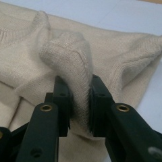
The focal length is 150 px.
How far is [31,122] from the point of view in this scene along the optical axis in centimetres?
6.0

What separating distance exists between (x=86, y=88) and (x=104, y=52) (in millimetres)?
119

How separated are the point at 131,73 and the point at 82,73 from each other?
3.56 inches

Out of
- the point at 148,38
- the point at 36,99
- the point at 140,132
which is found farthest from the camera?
the point at 148,38

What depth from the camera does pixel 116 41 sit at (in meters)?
0.215

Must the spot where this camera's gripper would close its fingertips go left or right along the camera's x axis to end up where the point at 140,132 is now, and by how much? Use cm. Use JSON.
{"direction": "right", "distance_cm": 2.6}

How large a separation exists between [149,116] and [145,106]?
0.49 inches

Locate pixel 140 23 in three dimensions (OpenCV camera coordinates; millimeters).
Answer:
(115, -111, 300)

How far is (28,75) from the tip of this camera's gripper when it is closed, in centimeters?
5.2

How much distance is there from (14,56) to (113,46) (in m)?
0.131

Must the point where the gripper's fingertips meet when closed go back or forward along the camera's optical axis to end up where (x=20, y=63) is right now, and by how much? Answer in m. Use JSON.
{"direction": "forward", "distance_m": 0.042}

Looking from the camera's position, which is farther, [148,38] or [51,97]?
[148,38]

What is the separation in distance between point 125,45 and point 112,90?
9.9cm

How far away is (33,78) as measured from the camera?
130 mm

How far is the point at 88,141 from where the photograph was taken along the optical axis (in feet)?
0.426

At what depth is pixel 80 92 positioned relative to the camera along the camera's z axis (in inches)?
3.60

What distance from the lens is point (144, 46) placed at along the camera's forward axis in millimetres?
182

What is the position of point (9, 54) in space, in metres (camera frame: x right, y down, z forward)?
(-0.085, -0.032, 0.167)

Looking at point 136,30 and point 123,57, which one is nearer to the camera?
point 123,57

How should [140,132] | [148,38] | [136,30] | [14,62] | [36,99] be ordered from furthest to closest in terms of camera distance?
[136,30]
[148,38]
[14,62]
[36,99]
[140,132]

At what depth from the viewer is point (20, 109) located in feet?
0.502

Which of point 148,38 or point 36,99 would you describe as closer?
point 36,99

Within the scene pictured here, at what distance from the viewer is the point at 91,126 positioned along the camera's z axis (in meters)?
0.087

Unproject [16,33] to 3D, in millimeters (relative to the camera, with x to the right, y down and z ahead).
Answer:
(-93, -68, 203)

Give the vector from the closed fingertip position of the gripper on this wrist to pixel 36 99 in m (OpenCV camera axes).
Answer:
(-0.036, 0.010, 0.017)

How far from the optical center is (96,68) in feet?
0.573

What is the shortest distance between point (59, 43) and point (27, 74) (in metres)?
0.060
